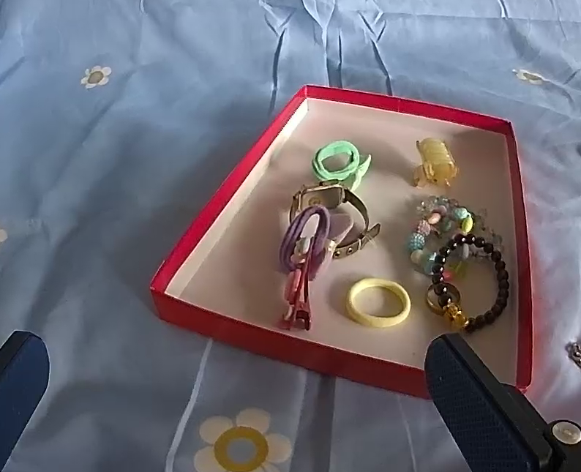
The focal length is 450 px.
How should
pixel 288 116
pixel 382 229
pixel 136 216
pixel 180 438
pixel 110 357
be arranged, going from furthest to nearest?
1. pixel 288 116
2. pixel 136 216
3. pixel 382 229
4. pixel 110 357
5. pixel 180 438

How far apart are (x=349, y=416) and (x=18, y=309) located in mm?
251

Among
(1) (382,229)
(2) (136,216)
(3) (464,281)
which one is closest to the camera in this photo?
(3) (464,281)

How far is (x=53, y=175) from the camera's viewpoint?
41.6 cm

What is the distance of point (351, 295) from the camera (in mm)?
269

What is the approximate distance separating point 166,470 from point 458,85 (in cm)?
46.6

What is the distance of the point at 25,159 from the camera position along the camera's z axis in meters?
0.445

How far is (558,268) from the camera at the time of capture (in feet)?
0.908

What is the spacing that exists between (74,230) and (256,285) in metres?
0.184

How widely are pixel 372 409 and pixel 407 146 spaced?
0.257 metres

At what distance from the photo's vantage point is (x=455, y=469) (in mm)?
186

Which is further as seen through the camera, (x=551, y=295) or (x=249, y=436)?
(x=551, y=295)

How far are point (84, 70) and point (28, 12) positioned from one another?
6.74 inches

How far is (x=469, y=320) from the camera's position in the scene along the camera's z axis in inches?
9.81

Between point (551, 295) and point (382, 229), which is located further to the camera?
point (382, 229)

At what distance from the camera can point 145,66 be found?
1.857 ft

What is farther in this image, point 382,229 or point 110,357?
point 382,229

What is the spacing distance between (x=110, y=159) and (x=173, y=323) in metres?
0.240

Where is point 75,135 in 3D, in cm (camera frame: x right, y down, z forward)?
(-24.8, -11.5, 47.2)

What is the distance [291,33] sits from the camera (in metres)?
0.556

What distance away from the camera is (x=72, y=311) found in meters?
0.287

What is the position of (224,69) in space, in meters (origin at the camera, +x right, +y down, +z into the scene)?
(-0.083, -0.216, 0.554)

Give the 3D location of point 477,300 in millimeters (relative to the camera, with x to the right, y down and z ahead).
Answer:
(118, 41, 265)
